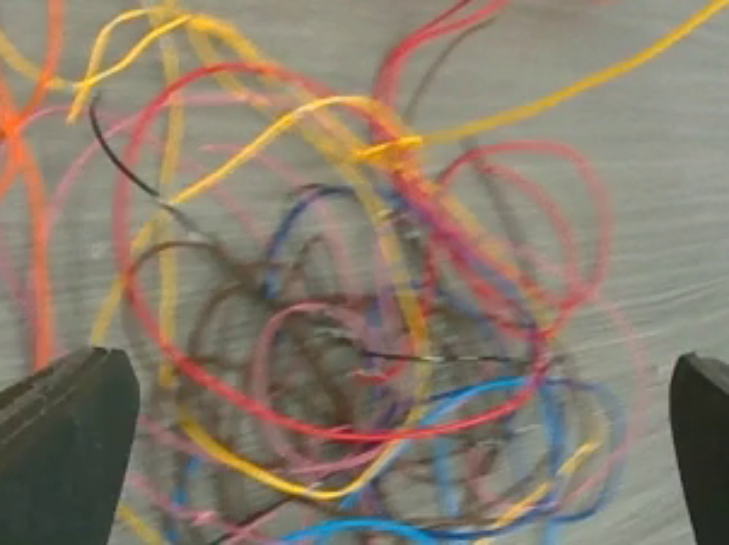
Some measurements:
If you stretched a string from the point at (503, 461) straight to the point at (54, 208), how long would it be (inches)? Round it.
7 inches
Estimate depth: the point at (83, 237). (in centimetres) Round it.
27 centimetres
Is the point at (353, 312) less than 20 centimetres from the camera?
No
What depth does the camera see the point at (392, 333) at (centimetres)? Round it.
33 centimetres
